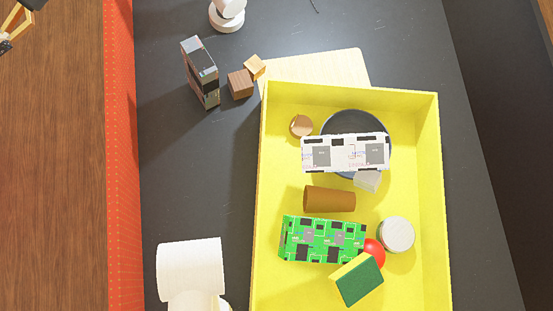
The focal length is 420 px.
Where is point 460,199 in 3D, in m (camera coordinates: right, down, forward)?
(0.451, 0.109, 1.038)

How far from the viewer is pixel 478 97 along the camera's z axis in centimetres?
134.9

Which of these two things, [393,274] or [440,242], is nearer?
[440,242]

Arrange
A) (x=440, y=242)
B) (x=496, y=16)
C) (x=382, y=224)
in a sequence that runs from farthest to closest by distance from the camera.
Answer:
1. (x=496, y=16)
2. (x=382, y=224)
3. (x=440, y=242)

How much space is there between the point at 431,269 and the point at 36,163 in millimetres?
1635

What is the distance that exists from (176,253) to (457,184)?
786 millimetres

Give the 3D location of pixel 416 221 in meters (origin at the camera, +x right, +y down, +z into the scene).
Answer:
(0.333, 0.158, 1.007)

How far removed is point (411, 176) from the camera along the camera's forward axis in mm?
1038

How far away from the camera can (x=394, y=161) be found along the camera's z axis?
1.045m

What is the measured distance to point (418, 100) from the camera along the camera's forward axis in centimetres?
100.9

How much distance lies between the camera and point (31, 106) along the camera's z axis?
1871 mm

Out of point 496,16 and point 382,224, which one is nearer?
point 382,224

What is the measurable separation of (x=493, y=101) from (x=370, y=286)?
0.759 m

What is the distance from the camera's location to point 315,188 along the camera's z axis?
0.947m

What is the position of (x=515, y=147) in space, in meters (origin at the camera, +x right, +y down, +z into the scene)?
(0.680, -0.022, 1.199)

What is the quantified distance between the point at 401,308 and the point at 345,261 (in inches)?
7.74

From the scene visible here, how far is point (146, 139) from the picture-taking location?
1.001 m

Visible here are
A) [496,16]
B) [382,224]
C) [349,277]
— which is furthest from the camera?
[496,16]

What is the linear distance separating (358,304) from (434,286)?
16.7 cm

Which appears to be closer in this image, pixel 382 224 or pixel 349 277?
pixel 349 277

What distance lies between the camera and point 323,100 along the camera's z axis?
1.033 m

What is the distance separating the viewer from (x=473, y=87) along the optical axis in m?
1.370

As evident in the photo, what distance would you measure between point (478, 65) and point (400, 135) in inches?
18.88
